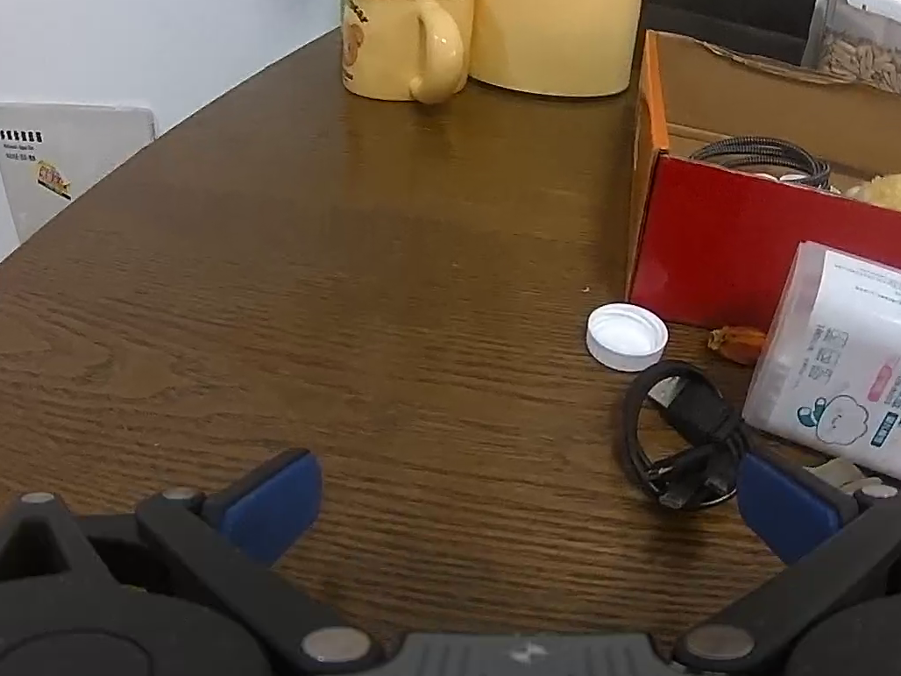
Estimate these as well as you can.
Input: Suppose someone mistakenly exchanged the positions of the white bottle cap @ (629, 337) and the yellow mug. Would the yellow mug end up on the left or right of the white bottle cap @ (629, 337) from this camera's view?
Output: right
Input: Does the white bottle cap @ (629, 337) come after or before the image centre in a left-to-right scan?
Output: after
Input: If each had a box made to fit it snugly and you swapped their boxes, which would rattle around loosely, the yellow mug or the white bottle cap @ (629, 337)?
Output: the white bottle cap
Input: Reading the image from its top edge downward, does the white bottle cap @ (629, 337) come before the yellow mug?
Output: no
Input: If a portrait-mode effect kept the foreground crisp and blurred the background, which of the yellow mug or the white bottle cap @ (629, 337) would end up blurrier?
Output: the yellow mug
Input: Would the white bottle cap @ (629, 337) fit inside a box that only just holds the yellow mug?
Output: yes
